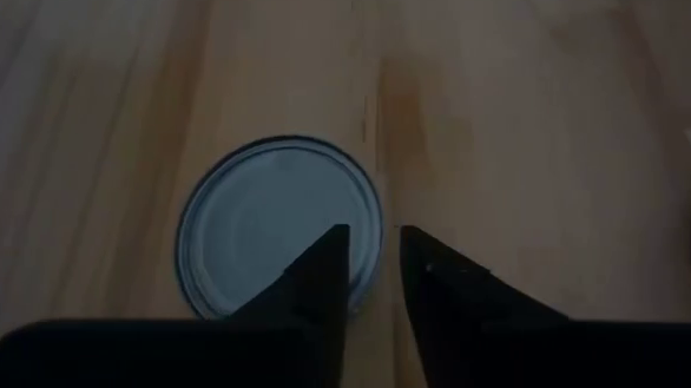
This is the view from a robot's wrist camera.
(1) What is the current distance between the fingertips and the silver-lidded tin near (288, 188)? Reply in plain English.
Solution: The distance separating the silver-lidded tin from the fingertips is 5.8 cm.
